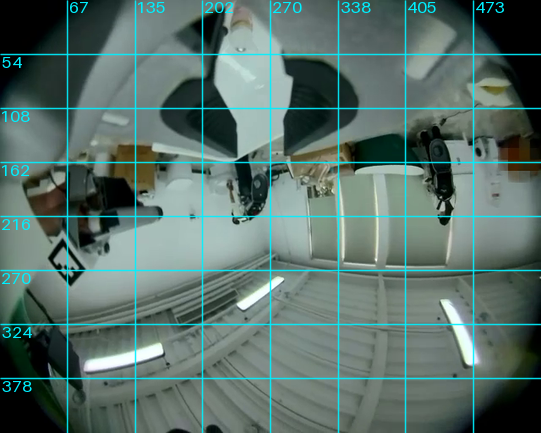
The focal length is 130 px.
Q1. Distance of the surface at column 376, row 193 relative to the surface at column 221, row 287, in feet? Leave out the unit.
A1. 13.1

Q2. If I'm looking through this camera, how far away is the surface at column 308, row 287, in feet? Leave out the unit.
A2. 9.0

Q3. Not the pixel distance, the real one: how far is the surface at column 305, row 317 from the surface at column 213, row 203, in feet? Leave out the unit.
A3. 10.4

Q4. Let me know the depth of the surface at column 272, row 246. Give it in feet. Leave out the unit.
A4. 14.0

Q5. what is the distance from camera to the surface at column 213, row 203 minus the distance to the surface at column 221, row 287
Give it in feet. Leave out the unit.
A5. 1.6

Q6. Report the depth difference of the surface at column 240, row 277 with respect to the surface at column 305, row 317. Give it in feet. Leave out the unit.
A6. 4.1

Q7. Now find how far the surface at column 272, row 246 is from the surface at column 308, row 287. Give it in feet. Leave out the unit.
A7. 6.1

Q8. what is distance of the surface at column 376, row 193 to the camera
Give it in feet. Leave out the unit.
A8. 7.3

